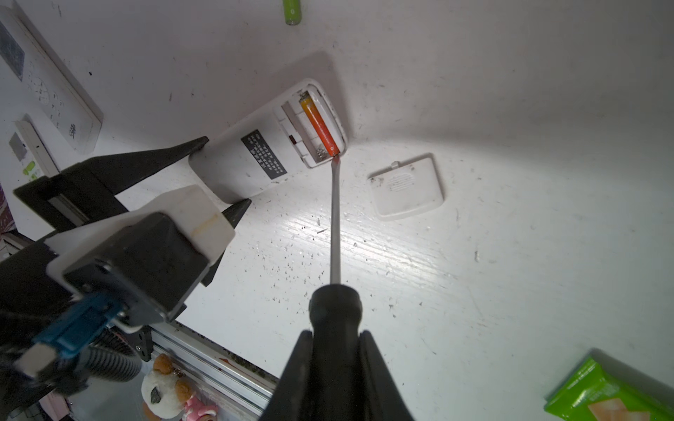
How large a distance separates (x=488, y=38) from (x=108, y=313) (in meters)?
0.210

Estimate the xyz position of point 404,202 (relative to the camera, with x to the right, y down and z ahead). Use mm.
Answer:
(49, -3, 170)

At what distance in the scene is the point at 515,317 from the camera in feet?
0.567

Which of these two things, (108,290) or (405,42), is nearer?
(108,290)

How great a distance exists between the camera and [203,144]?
190mm

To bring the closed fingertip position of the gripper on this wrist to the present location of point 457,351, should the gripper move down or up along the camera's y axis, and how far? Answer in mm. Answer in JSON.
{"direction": "down", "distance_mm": 63}

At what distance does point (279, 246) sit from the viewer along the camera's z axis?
23.2 cm

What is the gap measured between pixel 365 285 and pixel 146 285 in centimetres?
16.4

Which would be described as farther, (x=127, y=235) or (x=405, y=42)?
(x=405, y=42)

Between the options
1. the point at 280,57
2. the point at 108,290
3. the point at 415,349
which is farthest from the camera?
the point at 415,349

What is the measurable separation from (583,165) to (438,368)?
0.592ft

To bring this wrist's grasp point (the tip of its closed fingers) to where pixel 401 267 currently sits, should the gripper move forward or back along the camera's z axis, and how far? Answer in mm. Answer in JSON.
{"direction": "forward", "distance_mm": 99}

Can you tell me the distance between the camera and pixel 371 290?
21.0 centimetres

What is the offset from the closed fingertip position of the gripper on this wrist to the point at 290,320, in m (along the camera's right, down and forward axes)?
(-0.049, 0.066, 0.163)

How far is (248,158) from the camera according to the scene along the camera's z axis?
186mm

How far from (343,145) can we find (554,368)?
0.218 m

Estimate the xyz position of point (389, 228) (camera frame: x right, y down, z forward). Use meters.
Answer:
(0.042, 0.016, 0.187)

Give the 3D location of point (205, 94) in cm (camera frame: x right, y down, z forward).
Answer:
(-11.7, -9.4, 21.1)

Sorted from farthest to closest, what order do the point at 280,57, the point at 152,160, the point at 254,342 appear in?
the point at 254,342 > the point at 280,57 > the point at 152,160

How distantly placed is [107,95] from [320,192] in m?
0.261

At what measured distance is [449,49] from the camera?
14.0 cm

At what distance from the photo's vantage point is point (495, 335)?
182 mm

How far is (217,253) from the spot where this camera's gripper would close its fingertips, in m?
0.061

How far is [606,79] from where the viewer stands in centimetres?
12.2

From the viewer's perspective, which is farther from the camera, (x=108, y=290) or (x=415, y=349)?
(x=415, y=349)

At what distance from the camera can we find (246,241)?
9.66 inches

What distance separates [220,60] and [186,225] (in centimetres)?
16.0
